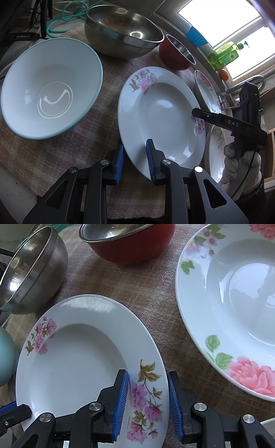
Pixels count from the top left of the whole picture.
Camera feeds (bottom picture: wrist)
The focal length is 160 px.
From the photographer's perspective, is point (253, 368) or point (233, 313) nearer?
point (253, 368)

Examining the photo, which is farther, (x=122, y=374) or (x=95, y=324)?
(x=95, y=324)

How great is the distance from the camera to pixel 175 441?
11.7cm

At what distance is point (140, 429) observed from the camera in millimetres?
109

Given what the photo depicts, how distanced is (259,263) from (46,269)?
9.57 inches

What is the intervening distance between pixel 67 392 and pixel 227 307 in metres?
0.182

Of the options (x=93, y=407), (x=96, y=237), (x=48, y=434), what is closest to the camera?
(x=48, y=434)

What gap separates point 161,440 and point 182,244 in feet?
0.646

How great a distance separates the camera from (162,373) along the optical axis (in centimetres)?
11.2

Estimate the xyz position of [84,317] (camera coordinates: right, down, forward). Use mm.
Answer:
(-53, -18, 157)

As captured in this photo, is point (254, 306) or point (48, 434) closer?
point (48, 434)

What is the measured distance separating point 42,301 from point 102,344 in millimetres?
120

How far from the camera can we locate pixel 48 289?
0.619 feet

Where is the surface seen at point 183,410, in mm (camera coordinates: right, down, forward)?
(23, 39, 77)

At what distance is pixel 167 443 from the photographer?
118 millimetres

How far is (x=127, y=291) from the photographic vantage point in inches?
6.89

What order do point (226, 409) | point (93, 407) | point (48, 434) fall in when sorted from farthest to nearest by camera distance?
point (226, 409) → point (93, 407) → point (48, 434)

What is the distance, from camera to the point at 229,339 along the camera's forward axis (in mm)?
106

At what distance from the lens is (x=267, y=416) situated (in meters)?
0.091

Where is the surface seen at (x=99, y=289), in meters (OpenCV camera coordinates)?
(-0.046, -0.056, 0.192)

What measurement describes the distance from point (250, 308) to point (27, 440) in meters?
0.181

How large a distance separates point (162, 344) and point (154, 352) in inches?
1.09

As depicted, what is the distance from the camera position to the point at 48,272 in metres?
0.171
